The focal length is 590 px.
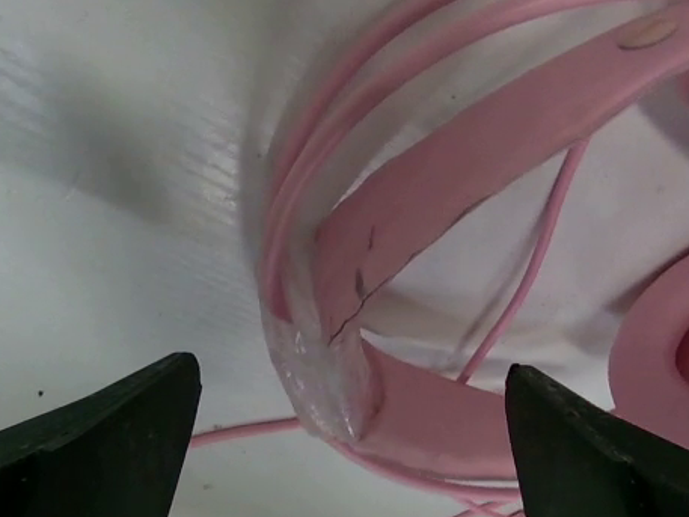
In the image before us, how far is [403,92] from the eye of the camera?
0.157 m

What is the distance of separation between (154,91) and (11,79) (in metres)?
0.029

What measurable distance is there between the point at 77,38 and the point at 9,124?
0.086 ft

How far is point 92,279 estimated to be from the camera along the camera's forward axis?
0.559 feet

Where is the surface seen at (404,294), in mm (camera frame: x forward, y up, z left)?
(204, -13, -21)

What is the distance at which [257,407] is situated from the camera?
22.4 centimetres

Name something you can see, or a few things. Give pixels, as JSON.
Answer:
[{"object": "headband", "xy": [493, 134]}]

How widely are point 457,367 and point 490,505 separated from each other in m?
0.138

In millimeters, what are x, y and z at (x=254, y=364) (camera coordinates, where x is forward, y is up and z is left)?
(208, -37, 32)

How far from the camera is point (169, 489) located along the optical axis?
0.130 metres

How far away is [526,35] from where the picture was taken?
0.507 ft

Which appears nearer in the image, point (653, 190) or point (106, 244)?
point (106, 244)

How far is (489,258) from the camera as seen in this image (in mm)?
202

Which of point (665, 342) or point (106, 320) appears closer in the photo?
point (106, 320)

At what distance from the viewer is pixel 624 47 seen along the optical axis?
0.423 ft

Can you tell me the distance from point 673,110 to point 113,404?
17.7 centimetres

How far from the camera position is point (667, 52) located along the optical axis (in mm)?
126

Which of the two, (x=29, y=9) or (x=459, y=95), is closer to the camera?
(x=29, y=9)
